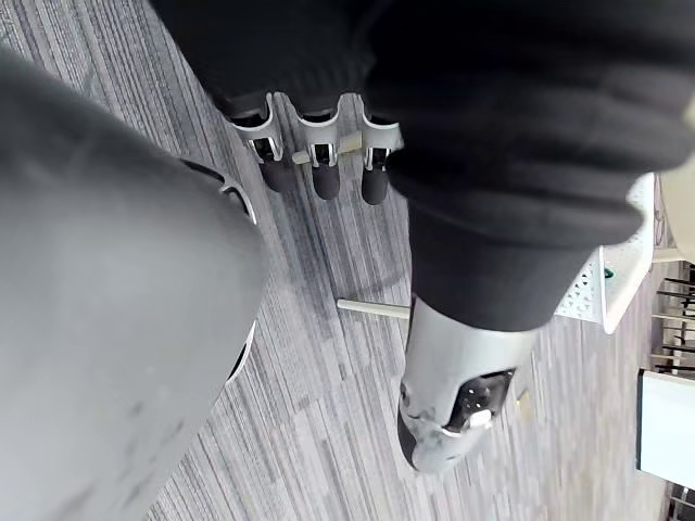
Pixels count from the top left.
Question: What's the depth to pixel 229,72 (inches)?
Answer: 2.8 in

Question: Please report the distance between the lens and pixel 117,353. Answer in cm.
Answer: 8.7 cm

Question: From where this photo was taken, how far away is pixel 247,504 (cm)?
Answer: 66.9 cm

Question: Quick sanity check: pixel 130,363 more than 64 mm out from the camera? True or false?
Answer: true

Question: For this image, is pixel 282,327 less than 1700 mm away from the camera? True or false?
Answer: true

